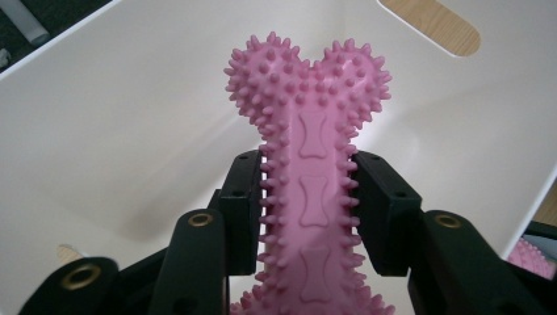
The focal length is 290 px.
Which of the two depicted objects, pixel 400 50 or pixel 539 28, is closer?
pixel 539 28

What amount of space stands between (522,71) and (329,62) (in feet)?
0.50

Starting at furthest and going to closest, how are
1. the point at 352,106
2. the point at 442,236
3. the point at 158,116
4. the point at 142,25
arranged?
the point at 158,116 → the point at 142,25 → the point at 352,106 → the point at 442,236

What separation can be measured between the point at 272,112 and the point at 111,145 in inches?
5.42

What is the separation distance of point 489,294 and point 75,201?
19.5 centimetres

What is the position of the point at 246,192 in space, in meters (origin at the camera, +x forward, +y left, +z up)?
(0.076, 0.009, -0.009)

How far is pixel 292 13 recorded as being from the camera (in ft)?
0.74

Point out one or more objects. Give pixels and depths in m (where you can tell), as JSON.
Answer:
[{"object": "pink spiky bone toy", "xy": [315, 131], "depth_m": 0.088}, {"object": "slot handle", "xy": [431, 25]}]

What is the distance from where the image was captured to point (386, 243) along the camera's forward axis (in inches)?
2.96

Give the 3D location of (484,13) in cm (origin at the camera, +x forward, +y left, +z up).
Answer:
(17.1, -12.4, 8.7)

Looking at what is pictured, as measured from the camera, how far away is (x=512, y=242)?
0.329 ft

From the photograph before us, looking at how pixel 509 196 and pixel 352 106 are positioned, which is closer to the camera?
pixel 352 106

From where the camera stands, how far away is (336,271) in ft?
0.25

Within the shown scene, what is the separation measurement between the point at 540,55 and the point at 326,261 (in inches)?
7.11

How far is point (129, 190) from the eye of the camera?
0.719ft

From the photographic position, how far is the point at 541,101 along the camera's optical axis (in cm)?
15.5

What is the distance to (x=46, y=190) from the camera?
0.15m

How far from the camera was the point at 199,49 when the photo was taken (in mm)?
185
